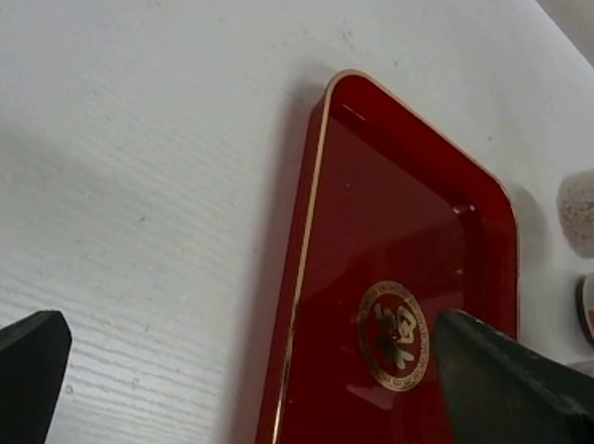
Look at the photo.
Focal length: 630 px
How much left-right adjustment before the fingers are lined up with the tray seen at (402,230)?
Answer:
7.8cm right
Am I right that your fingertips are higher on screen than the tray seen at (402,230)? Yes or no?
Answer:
no
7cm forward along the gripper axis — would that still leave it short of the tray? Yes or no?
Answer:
yes
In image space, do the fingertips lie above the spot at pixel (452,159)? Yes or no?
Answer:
no
